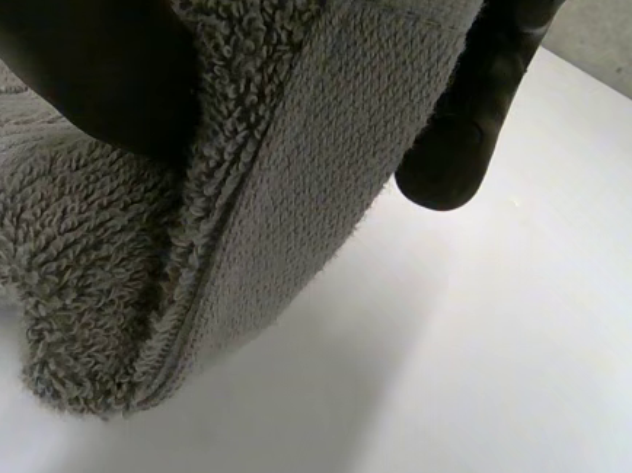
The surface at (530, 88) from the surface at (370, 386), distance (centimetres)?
38.9 centimeters
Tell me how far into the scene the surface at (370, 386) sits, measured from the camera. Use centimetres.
20.8 centimeters
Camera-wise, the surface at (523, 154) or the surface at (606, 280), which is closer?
The surface at (606, 280)
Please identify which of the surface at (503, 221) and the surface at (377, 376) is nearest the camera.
The surface at (377, 376)
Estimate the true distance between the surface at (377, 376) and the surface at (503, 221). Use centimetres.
14.7 centimeters
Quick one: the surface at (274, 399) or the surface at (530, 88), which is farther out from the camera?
The surface at (530, 88)
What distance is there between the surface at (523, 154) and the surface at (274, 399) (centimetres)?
28.2 centimeters
